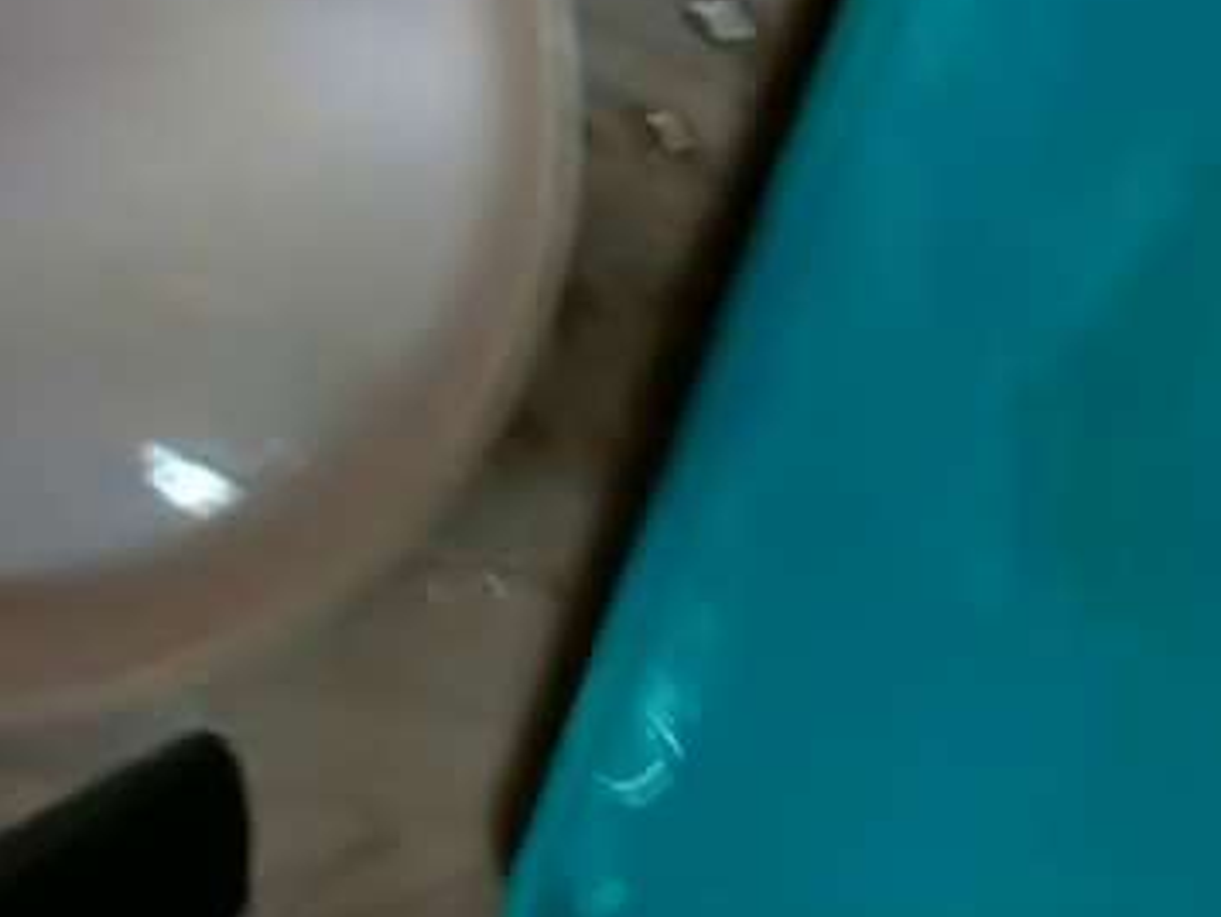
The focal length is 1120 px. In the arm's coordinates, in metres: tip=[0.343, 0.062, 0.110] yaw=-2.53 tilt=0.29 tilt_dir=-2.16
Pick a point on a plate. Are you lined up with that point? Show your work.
Plate: at (35, 155)
Spot straight below the gripper: (580, 367)
Error right in the image ~ -0.079 m
Error up in the image ~ 0.042 m
Image right, in the arm's axes = (cos(yaw), sin(yaw)) = (cos(-2.53), sin(-2.53)) = (-0.819, -0.574)
Image up, in the arm's axes = (-sin(yaw), cos(yaw)) = (0.574, -0.819)
Move = error right * image right + error up * image up = -0.079 * (-0.819, -0.574) + 0.042 * (0.574, -0.819) = (0.089, 0.011) m
New position = tip + move = (0.343, 0.062) + (0.089, 0.011) = (0.432, 0.073) m
Distance to move = sqrt(0.089**2 + 0.011**2) = 0.090 m
Lined up (within 0.02 m)? 0.090 >= 0.02, so no
